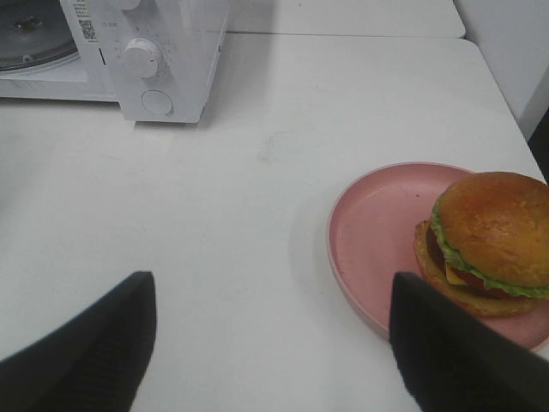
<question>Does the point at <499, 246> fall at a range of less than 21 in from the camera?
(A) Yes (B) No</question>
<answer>A</answer>
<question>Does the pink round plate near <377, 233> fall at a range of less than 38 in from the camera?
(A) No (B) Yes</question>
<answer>B</answer>
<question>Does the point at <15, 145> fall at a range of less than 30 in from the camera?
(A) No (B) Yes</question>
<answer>B</answer>
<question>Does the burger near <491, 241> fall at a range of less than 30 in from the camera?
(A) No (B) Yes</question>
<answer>B</answer>
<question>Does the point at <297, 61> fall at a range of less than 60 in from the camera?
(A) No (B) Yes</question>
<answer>B</answer>
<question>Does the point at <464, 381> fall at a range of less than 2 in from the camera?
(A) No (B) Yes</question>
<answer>A</answer>
